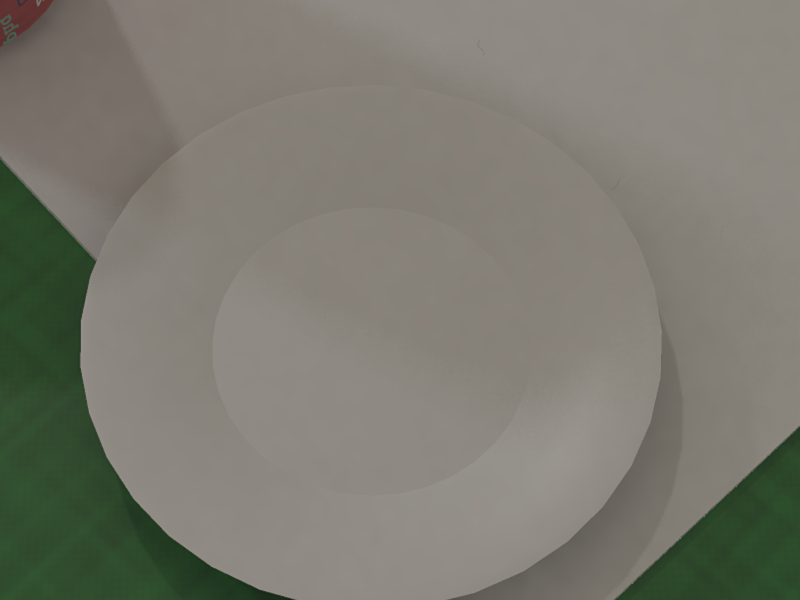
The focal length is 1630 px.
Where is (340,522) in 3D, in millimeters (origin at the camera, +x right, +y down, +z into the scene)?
(-16, 58, 429)

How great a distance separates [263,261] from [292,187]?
0.078ft

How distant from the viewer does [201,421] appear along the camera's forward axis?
1.451 ft

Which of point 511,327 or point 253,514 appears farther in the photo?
point 511,327

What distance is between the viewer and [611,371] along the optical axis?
1.464 ft

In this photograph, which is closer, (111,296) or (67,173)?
(111,296)

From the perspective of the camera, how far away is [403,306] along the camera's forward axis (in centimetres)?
46.4

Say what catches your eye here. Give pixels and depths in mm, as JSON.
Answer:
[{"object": "plate", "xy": [371, 346], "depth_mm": 458}]

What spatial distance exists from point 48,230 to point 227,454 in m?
0.09

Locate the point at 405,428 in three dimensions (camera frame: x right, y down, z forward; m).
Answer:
(0.002, 0.035, 0.447)

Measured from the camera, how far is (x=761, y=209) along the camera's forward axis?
0.49m

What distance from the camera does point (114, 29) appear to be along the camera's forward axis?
511mm

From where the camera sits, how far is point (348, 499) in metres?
0.44

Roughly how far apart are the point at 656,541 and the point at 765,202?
11.3 cm

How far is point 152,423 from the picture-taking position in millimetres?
437

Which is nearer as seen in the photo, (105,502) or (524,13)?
(105,502)

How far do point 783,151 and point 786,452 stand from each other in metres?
0.10

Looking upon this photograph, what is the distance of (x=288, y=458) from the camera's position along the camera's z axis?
1.451 feet
